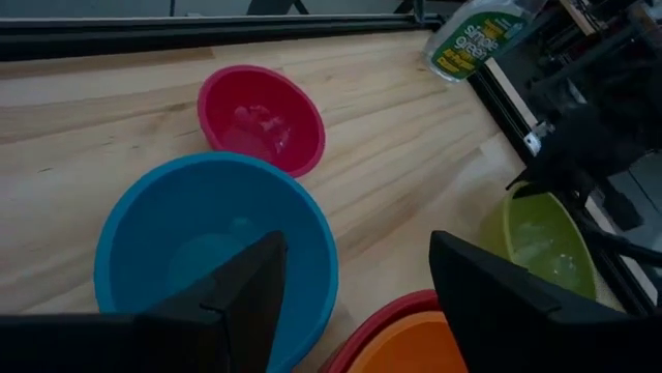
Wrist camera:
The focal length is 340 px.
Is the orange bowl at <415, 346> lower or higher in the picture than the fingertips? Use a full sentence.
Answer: In the picture, the orange bowl at <415, 346> appears lower than the fingertips.
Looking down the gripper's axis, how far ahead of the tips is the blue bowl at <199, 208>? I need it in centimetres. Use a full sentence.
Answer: Projected onto the approach axis, the distance from the fingertips to the blue bowl at <199, 208> comes to 13.7 cm.
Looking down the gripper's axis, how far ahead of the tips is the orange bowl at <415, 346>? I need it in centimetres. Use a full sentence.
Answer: Projected onto the approach axis, the distance from the fingertips to the orange bowl at <415, 346> comes to 9.2 cm.
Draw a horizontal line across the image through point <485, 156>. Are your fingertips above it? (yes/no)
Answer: No.
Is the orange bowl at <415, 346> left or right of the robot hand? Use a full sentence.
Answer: Measured against the claw, the orange bowl at <415, 346> lies right.
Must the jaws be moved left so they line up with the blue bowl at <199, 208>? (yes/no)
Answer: yes
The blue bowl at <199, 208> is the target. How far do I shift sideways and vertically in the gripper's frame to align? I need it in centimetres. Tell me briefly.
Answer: Move 11.3 cm to the left and 4.5 cm down.
